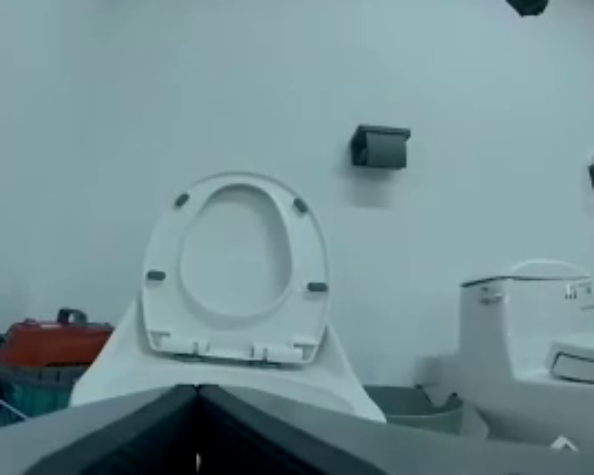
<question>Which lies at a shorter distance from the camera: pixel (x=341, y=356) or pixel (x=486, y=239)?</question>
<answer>Pixel (x=341, y=356)</answer>
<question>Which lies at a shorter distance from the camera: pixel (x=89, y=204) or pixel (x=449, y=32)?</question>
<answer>Pixel (x=89, y=204)</answer>
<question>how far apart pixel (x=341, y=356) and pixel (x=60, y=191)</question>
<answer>About 1020 millimeters</answer>
